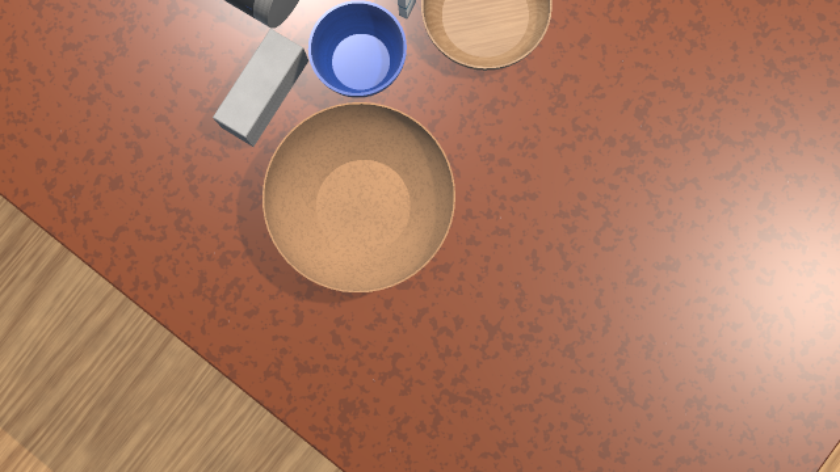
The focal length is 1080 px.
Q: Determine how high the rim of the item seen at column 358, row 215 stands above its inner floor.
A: 0.050 meters
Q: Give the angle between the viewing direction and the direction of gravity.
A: 8 deg
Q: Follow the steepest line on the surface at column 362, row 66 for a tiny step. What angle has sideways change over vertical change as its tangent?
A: 90 deg
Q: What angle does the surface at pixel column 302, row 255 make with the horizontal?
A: 54 deg
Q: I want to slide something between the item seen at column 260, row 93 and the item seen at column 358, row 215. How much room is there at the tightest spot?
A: 0.034 meters
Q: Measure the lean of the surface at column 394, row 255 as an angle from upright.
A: 48 deg
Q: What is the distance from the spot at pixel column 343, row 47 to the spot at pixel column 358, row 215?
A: 0.151 meters
